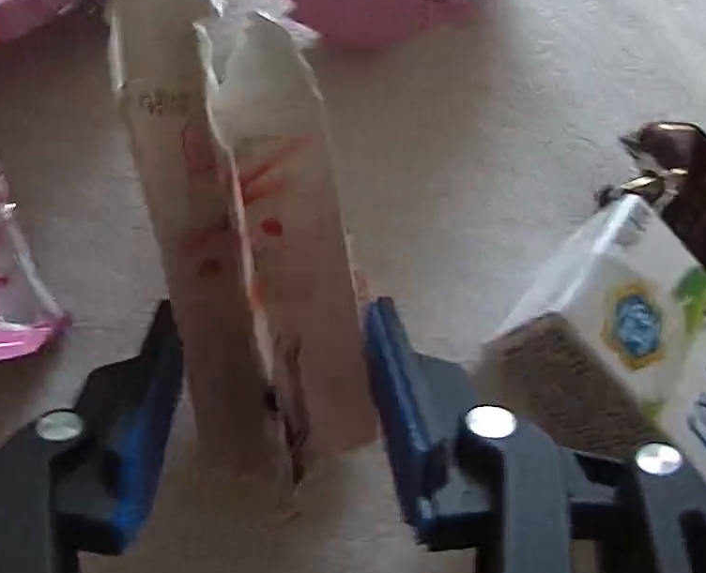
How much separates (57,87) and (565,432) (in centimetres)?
18.3

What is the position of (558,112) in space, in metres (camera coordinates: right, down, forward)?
(0.078, -0.061, 0.199)

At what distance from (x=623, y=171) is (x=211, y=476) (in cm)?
17.4

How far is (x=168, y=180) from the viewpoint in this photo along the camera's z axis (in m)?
0.10

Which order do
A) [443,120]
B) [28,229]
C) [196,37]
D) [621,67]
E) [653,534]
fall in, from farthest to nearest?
1. [621,67]
2. [443,120]
3. [28,229]
4. [196,37]
5. [653,534]

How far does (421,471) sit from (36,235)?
0.374 feet

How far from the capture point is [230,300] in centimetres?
10.7

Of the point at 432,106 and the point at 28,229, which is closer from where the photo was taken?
the point at 28,229

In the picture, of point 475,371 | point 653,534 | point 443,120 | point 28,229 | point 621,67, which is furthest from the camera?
point 621,67

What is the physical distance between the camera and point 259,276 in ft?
0.35

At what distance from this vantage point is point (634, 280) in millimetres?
141

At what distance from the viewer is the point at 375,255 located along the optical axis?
0.16 metres

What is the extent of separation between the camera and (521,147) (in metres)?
0.19

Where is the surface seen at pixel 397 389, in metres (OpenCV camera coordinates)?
(0.008, 0.017, 0.096)

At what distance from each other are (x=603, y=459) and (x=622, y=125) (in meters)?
0.17

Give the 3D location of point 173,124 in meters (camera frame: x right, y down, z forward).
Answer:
(-0.033, -0.029, 0.099)

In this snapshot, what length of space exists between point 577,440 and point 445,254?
6.9cm

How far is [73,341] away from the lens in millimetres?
131

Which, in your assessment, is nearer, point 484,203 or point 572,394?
point 572,394

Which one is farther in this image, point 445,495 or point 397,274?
point 397,274

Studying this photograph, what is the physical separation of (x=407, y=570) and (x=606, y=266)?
0.09 metres

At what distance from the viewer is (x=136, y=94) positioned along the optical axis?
0.10 meters

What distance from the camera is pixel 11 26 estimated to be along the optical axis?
0.407 feet
